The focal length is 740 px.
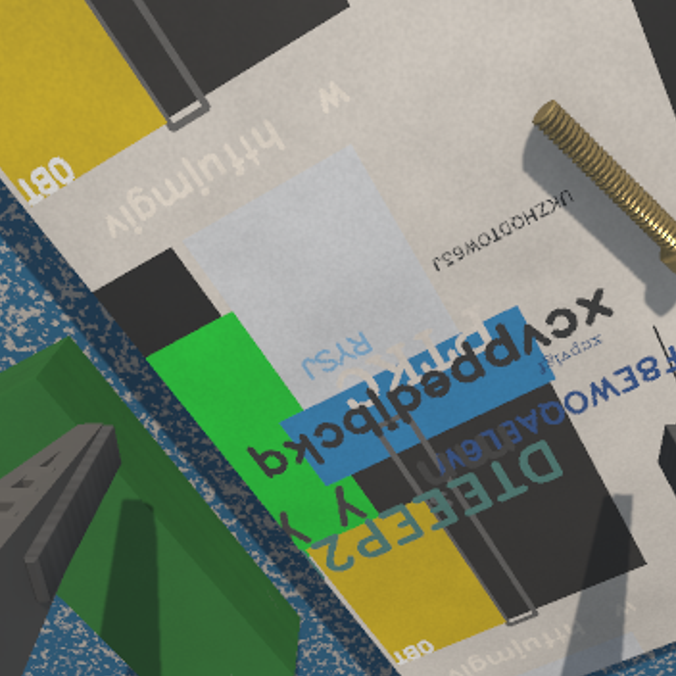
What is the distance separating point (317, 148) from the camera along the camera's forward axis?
4.80 inches

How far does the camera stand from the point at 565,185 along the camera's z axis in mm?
123

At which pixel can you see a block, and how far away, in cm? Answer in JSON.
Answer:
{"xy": [137, 542], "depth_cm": 16.7}

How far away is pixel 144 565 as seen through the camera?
0.558 ft

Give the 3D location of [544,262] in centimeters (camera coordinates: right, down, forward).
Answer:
(3.7, -1.4, 12.9)

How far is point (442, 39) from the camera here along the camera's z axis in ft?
0.372

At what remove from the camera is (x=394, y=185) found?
0.124m

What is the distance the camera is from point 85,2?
0.372 feet

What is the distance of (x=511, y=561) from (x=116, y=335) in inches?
3.92

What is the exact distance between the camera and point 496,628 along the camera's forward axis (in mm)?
171

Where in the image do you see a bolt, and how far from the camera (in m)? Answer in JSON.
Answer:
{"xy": [625, 191], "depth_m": 0.117}

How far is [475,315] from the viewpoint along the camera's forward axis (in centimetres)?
13.5

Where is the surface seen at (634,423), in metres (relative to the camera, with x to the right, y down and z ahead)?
(0.059, 0.017, 0.144)

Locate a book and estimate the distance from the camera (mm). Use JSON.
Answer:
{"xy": [390, 185], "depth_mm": 124}
